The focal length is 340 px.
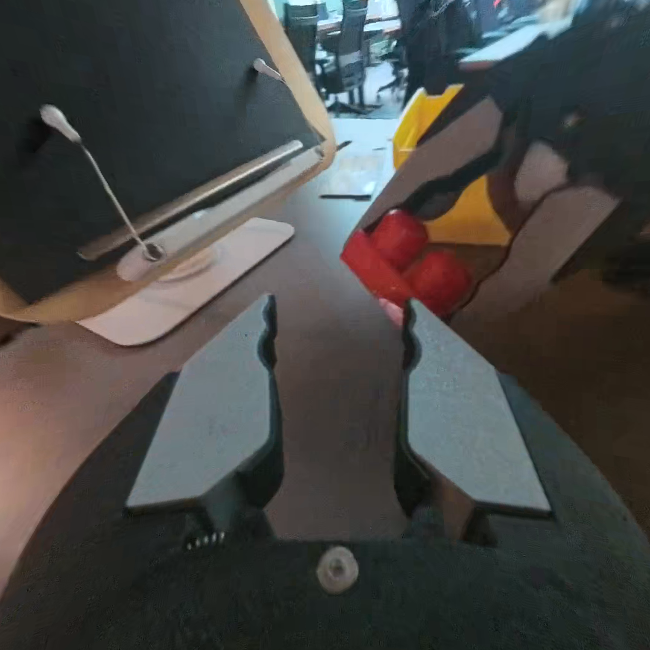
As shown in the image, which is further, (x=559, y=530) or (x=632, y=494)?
(x=632, y=494)

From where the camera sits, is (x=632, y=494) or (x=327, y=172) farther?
(x=327, y=172)

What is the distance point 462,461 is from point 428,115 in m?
0.484

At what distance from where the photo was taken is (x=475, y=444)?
0.233 ft

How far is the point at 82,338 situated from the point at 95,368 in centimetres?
4.8

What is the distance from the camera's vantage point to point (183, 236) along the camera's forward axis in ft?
0.732

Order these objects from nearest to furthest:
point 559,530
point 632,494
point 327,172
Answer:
point 559,530, point 632,494, point 327,172

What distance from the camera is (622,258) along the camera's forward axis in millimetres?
224

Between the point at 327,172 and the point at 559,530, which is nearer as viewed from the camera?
the point at 559,530

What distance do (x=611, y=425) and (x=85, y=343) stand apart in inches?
15.19

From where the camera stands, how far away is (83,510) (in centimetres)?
6.2

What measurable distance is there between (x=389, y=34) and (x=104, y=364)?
490.5 centimetres

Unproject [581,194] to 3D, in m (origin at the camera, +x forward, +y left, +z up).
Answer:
(0.142, -0.109, 0.055)

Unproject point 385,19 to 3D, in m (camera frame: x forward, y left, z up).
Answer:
(3.934, -0.700, 3.453)

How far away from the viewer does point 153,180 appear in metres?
0.232

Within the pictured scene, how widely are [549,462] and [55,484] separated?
25.4cm

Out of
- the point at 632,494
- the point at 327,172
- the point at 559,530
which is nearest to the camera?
the point at 559,530

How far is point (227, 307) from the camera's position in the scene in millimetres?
317

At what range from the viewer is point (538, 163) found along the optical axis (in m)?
0.166

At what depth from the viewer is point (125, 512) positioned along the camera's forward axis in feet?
0.204

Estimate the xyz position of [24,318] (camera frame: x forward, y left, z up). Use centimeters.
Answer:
(18.1, 15.1, 0.3)

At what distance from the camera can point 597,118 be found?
0.460 feet

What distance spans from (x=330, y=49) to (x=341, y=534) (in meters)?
4.652
